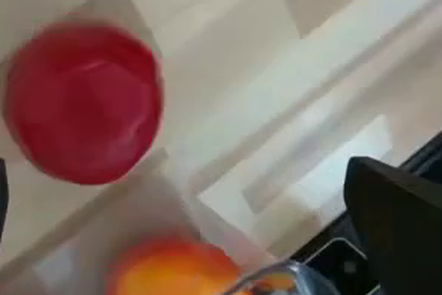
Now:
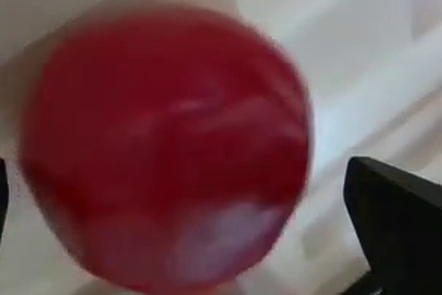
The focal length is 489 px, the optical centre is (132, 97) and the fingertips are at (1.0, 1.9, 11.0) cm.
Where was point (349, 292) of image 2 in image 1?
[305, 247]
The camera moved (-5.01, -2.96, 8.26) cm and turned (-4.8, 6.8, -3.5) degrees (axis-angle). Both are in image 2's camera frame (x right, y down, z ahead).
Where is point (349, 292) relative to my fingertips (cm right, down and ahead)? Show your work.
In image 1: (305, 247)
Lens distortion: small
Corrected for the turn = (305, 247) rotated by (4.8, -6.8, 3.5) degrees = (231, 207)
Disparity in x = 231 - 349 = -118 px
Pixels from centre = 231 - 132 = 99 px
Depth = (focal length × move right - pixels from centre × move ahead) / disparity = (489 × (-5.01) - 99 × 8.26) / (-118) = (-2449.89 - 817.74) / (-118) = -3267.63 / (-118) = 27.7 cm
Right of the camera ≈ 12.4 cm
Down from the camera ≈ 11.2 cm
Offset = (right, down, depth) - fingertips = (12.4, 11.2, 27.7) - (1.0, 1.9, 11.0) = (11.4, 9.3, 16.7) cm
Between the fingers? no
